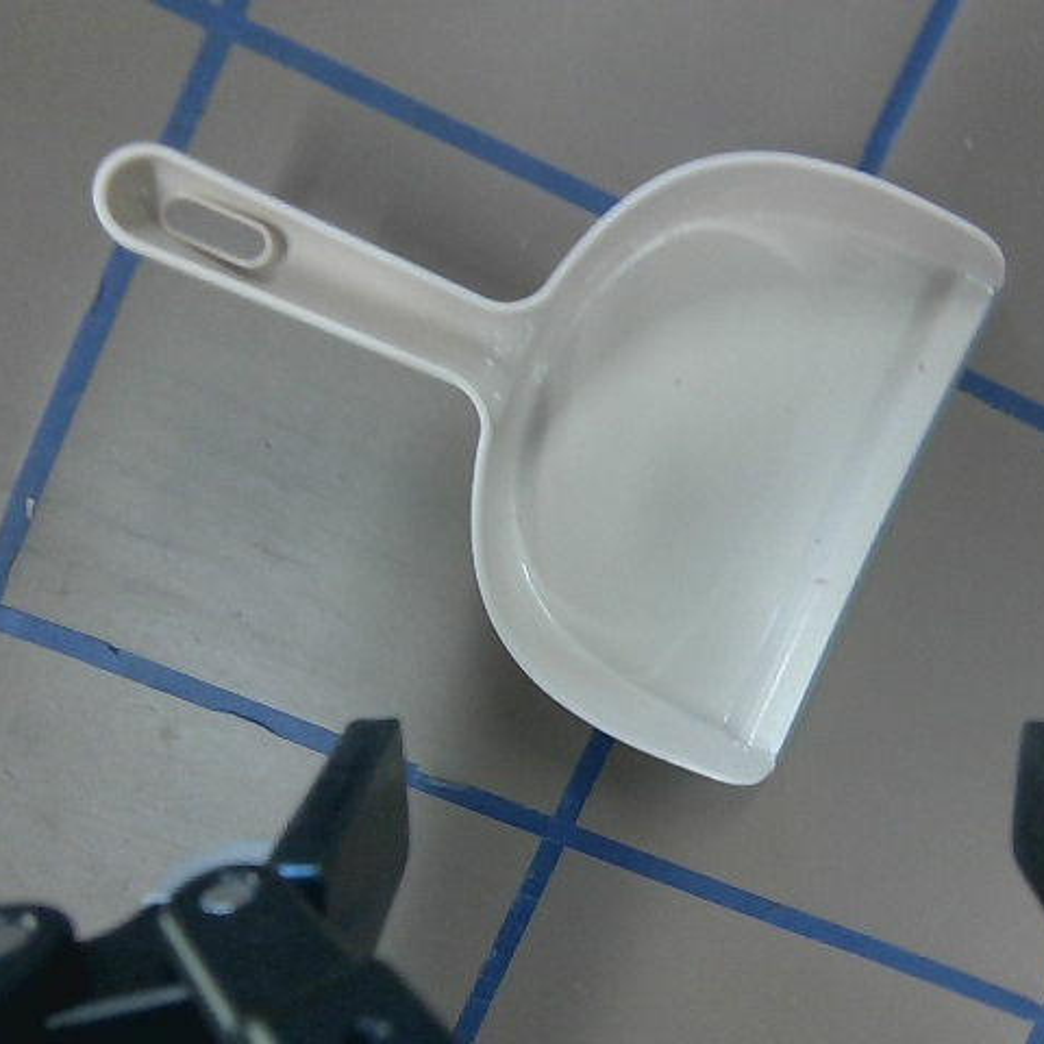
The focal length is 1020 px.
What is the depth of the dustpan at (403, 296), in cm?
37.0
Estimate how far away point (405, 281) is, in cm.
37.4
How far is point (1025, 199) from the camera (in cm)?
38.6
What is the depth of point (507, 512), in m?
0.382
